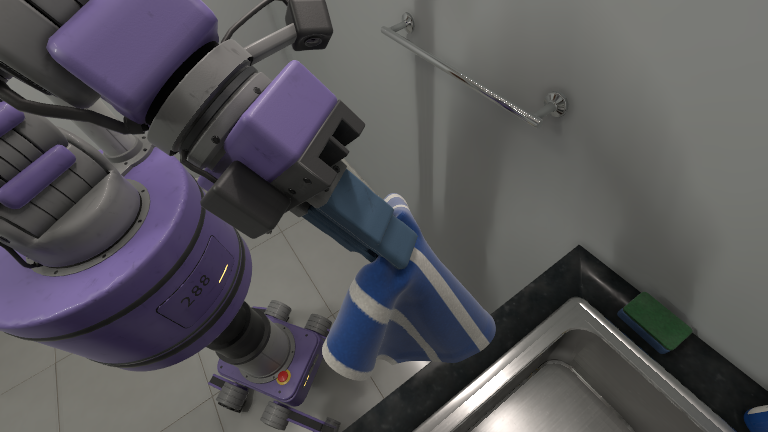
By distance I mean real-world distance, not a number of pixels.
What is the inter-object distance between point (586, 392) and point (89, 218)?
962 millimetres

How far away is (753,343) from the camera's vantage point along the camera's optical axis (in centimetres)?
55.5

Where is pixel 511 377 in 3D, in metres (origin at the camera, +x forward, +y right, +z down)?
(0.627, 0.233, 0.295)

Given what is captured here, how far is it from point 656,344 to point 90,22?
836 mm

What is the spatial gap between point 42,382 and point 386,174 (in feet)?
6.13

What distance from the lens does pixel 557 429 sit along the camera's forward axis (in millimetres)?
715

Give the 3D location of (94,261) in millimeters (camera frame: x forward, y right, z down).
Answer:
(481, -406, 64)

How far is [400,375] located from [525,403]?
30.86 inches

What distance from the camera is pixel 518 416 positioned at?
73.5cm

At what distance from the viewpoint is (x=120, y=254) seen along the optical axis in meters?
0.48

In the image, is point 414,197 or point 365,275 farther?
point 414,197

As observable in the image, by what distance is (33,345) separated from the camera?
5.605 feet

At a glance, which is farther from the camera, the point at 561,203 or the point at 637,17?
the point at 561,203

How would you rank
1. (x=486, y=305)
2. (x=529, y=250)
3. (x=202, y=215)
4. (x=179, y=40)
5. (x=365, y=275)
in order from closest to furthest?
(x=179, y=40), (x=365, y=275), (x=202, y=215), (x=529, y=250), (x=486, y=305)

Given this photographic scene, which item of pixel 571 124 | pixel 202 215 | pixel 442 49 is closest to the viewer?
pixel 202 215

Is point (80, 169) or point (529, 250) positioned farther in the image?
point (529, 250)

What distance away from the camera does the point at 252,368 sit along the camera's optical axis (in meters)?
1.02

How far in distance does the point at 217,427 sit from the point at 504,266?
1315mm

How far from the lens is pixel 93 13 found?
5.36 inches

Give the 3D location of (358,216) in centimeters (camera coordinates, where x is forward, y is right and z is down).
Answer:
(21.2, -1.6, 0.0)

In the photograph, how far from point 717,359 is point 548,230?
1.214 ft

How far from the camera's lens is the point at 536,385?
2.512 feet

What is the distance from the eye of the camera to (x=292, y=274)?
1.79m
